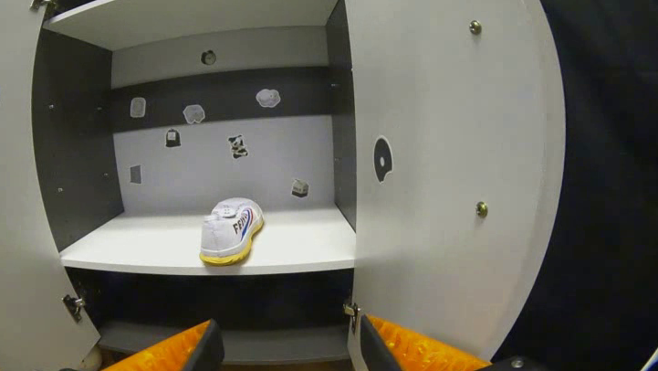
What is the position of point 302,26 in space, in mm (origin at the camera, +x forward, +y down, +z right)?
(564, -409, -46)

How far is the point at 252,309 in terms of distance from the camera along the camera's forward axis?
533mm

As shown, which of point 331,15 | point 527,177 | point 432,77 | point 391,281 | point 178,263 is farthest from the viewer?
point 331,15

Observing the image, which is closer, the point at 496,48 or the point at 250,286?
the point at 496,48

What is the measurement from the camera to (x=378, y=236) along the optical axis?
0.960 feet

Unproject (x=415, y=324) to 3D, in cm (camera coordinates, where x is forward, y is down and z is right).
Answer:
(20.1, 12.5, 7.4)

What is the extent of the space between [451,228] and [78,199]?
588 mm

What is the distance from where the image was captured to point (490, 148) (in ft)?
0.407

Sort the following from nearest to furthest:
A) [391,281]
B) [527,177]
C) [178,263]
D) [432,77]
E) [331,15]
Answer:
1. [527,177]
2. [432,77]
3. [391,281]
4. [178,263]
5. [331,15]

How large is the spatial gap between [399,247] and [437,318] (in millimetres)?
82

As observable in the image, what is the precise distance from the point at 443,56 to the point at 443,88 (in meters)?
0.022

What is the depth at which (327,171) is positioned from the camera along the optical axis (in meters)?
0.645

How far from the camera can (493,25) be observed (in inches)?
3.89

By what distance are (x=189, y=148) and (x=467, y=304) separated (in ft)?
2.005

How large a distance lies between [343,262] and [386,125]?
9.01 inches

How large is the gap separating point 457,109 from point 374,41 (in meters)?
0.148

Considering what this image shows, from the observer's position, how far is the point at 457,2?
11.6cm

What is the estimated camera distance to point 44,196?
29.0cm

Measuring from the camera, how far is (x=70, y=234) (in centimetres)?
35.8

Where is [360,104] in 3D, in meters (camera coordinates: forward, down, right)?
(0.314, -0.102, 0.038)

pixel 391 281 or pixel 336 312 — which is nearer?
pixel 391 281

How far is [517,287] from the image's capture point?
10.4cm

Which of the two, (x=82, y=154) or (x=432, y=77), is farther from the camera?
(x=82, y=154)
